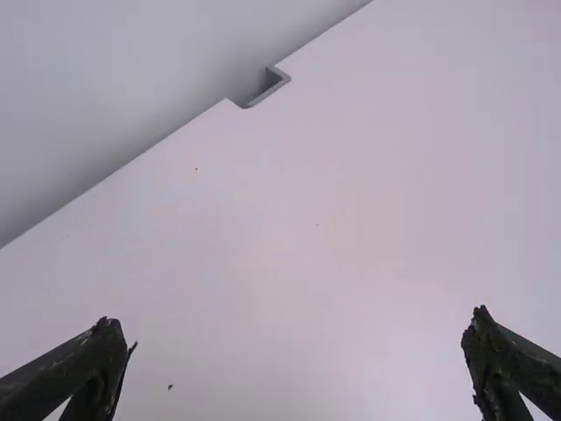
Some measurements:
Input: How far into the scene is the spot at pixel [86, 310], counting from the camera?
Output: 24.5 centimeters
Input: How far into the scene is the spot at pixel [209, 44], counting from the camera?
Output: 33.0 centimeters
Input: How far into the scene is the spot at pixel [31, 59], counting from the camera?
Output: 23.7 centimeters
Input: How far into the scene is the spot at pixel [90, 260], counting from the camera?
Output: 26.5 centimeters
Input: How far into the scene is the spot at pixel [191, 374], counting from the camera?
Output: 22.0 centimeters
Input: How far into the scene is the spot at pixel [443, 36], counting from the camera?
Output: 39.1 centimeters
